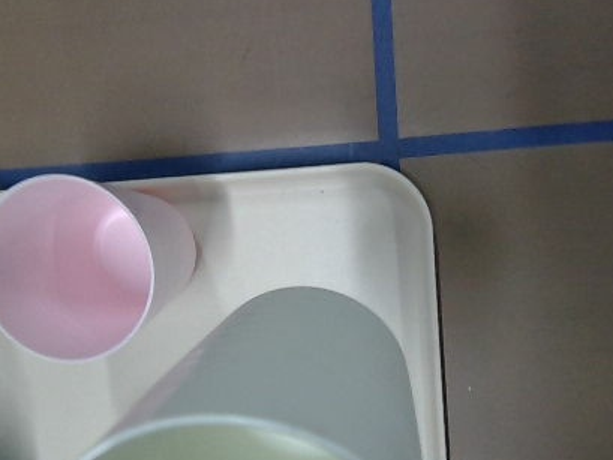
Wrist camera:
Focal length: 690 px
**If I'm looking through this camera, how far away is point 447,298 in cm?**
35.1 centimetres

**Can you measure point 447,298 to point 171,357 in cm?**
14.9 centimetres

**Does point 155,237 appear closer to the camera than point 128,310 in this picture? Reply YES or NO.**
YES

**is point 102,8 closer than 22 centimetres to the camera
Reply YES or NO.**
NO

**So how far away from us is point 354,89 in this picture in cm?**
35.1 centimetres

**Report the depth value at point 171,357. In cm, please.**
37.6 centimetres

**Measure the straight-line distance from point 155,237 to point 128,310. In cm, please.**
7.1 centimetres

